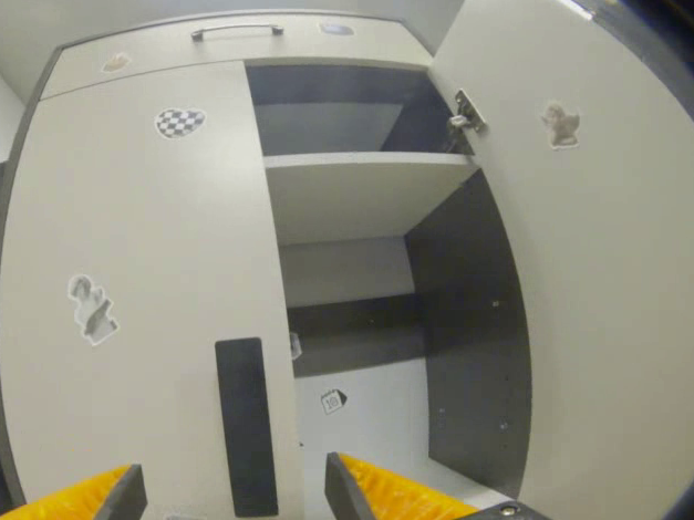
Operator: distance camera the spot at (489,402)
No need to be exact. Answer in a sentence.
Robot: The spot at (489,402) sits about 40 cm away.
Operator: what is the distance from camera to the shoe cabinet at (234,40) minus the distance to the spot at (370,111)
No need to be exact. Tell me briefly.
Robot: Looks like -16 cm.
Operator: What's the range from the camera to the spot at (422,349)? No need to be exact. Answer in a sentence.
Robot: The camera is 59 cm from the spot at (422,349).
